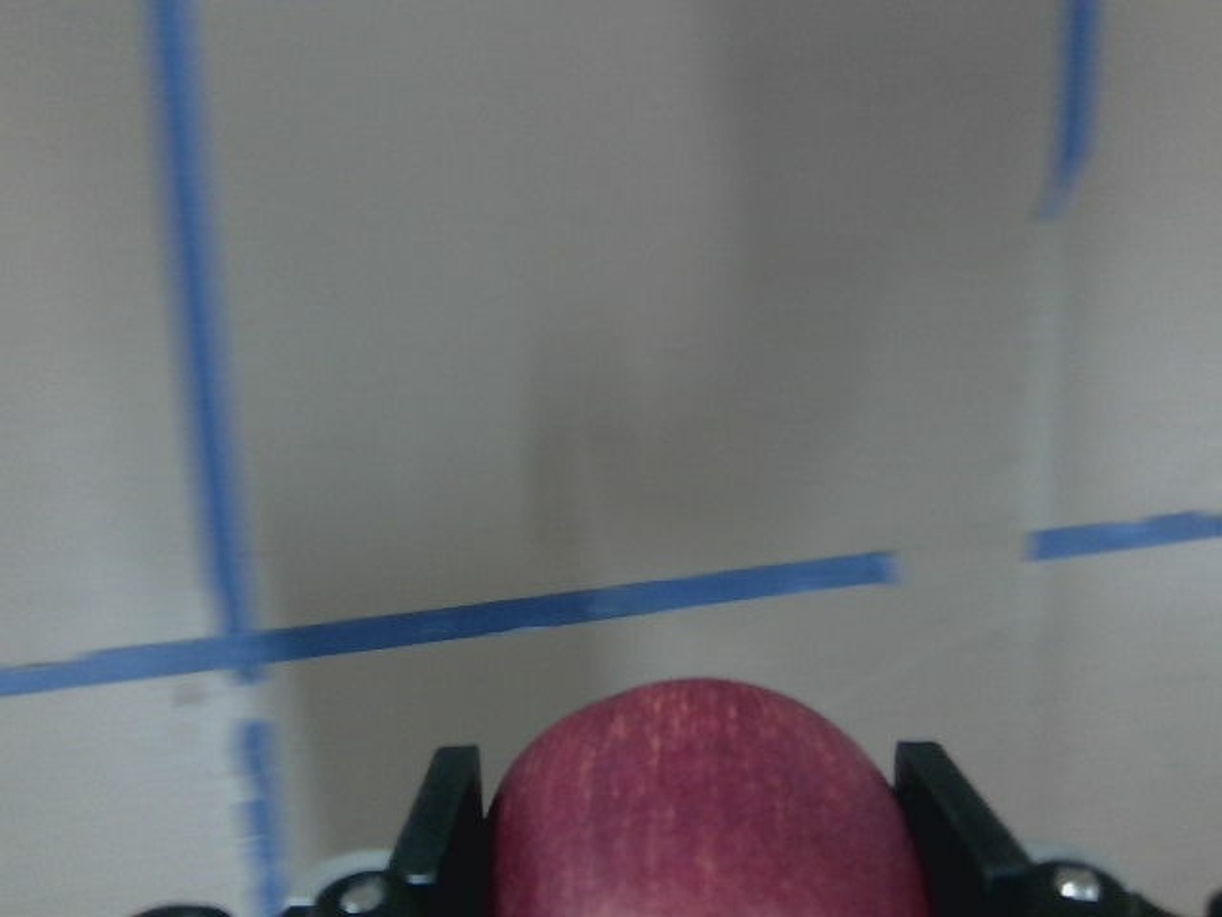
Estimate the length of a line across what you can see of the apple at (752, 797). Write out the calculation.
Real span ≈ 6.6 cm
Endpoints: (495, 797), (892, 797)
Span in pixels = 892 - 495 = 397 px
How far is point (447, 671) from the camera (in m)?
0.27
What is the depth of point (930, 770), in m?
0.14
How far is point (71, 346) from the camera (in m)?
0.24
